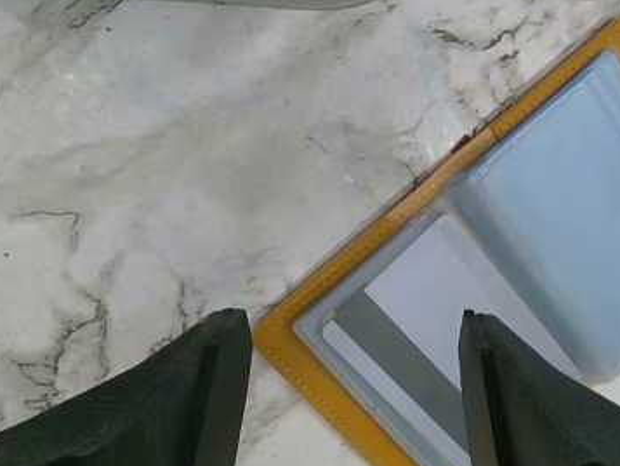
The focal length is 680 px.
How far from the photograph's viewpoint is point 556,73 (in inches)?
8.26

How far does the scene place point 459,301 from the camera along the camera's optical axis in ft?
0.70

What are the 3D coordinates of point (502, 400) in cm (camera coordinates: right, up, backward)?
(3.1, -2.7, -10.6)

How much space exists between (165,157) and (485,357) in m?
0.12

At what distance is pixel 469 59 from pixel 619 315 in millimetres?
101

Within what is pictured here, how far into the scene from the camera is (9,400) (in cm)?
21.0

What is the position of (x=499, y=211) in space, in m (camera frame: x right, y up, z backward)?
(0.059, 0.007, -0.209)

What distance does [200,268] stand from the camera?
21.0 cm

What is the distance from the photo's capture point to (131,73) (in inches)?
7.65

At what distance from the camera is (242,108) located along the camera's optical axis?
0.20 metres

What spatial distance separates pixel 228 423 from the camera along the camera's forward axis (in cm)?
13.5

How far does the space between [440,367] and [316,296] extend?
4.7 centimetres

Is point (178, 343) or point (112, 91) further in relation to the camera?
point (112, 91)

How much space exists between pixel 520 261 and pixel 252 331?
0.09m

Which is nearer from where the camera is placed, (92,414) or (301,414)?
(92,414)

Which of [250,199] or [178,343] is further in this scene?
[250,199]

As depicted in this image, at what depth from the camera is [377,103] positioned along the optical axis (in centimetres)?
20.7

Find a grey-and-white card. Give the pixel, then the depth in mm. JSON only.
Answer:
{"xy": [405, 339], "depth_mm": 213}
